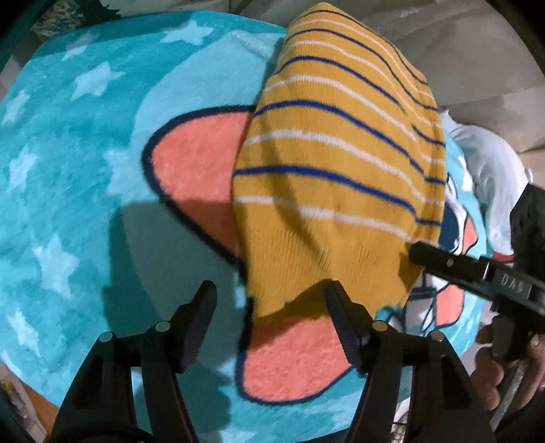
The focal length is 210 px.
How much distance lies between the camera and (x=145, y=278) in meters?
0.12

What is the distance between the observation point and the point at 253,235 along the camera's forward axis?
0.383 ft

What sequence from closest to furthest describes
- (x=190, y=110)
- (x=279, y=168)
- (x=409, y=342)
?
1. (x=409, y=342)
2. (x=279, y=168)
3. (x=190, y=110)

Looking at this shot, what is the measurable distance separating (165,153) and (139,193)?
34 mm

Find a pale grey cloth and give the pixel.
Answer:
(491,177)

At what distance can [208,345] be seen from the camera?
125 mm

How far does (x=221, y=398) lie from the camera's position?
121 mm

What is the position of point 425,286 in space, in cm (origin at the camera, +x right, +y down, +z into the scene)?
(18.8, 7.2, 19.9)

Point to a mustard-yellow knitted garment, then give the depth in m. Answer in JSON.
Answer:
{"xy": [337, 164], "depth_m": 0.102}

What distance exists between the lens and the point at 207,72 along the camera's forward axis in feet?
0.47

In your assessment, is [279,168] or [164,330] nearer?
[164,330]

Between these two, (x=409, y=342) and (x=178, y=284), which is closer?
(x=409, y=342)

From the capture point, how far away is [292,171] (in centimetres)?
10.3

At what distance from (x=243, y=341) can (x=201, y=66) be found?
23.1 cm

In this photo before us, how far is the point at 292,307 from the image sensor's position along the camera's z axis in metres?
0.12

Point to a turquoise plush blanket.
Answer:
(68, 170)

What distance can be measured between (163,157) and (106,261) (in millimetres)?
86

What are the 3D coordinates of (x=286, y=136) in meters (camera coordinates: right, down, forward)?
(0.007, -0.048, 0.103)

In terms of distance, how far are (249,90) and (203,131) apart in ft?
0.20

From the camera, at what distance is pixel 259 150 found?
11.6 cm
